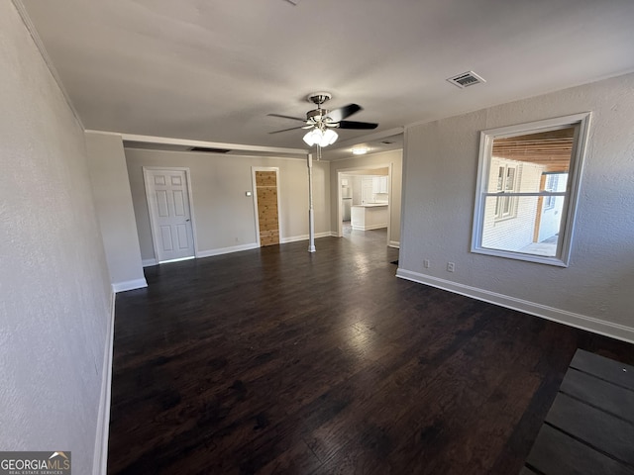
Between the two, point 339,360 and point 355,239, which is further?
point 355,239

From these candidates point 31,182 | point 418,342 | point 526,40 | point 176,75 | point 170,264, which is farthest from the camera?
point 170,264

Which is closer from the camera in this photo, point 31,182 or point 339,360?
point 31,182

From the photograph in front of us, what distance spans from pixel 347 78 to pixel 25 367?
2.52m

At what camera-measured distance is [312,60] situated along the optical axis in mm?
1916

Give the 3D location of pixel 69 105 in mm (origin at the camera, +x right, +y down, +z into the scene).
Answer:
(-2454, -1313, 2592)

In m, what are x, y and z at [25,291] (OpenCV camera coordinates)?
(-0.94, 0.17, 0.84)

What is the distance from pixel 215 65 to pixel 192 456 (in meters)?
2.58

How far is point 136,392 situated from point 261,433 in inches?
41.9

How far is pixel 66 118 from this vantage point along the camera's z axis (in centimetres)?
235

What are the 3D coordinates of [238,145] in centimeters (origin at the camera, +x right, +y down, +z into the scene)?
(-151, -175, 500)

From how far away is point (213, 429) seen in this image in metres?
1.64

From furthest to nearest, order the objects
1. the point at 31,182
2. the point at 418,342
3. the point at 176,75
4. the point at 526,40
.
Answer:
the point at 418,342, the point at 176,75, the point at 526,40, the point at 31,182

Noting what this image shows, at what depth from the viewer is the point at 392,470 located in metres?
1.39

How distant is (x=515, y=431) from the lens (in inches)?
62.3

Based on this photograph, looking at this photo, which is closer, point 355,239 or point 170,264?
point 170,264

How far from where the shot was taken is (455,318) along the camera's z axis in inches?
116

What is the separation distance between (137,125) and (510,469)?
190 inches

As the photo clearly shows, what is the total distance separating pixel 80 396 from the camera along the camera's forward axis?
1.24 meters

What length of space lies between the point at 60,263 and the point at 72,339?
38cm

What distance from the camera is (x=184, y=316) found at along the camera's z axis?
3.14 metres

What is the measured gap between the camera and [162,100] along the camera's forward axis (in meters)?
2.61

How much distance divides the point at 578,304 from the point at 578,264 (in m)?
0.41
